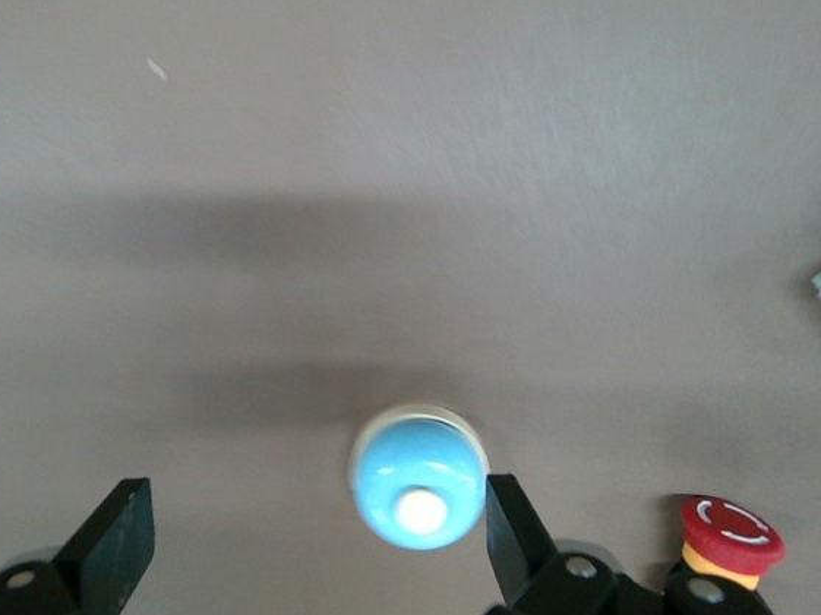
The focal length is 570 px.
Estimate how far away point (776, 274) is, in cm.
24.5
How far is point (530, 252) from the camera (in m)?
0.25
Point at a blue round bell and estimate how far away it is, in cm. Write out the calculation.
Location: (419, 467)
Endpoints: (409, 548), (427, 405)
Apparent size = √((427 − 409)² + (548 − 405)²) = 144 px
True size ≈ 6.3 cm
Distance from the camera = focal length × true size ÷ apparent size = 570 × 6.3 ÷ 144 = 24.9 cm
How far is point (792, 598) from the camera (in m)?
0.27
